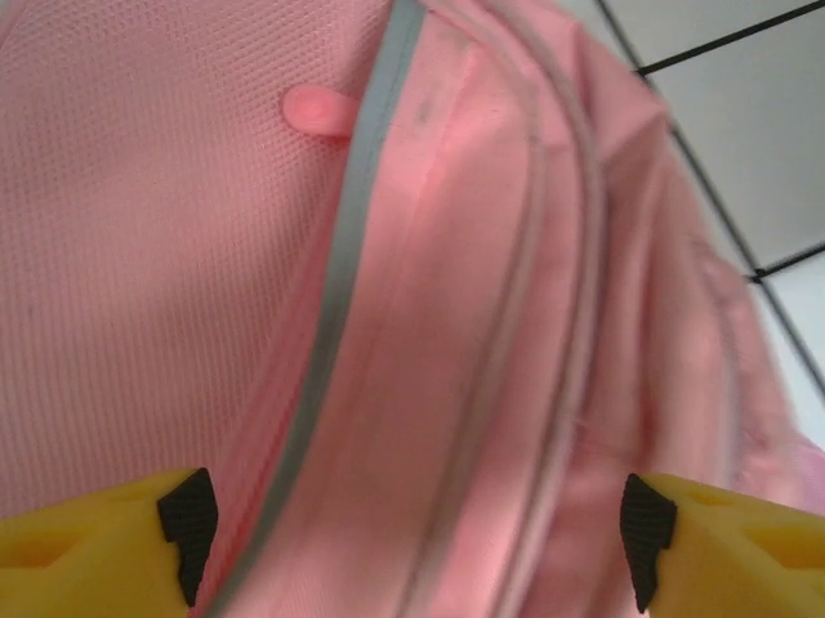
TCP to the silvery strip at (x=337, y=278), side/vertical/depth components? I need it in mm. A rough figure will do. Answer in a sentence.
In the tool frame, the silvery strip at (x=337, y=278) is offset from the fingertips by 20 mm to the left, 22 mm up and 52 mm forward.
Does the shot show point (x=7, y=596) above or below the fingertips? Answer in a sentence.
In the shot, point (x=7, y=596) is below the fingertips.
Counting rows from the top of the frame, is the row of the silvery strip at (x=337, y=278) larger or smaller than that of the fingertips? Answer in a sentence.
The row number is smaller for the silvery strip at (x=337, y=278).
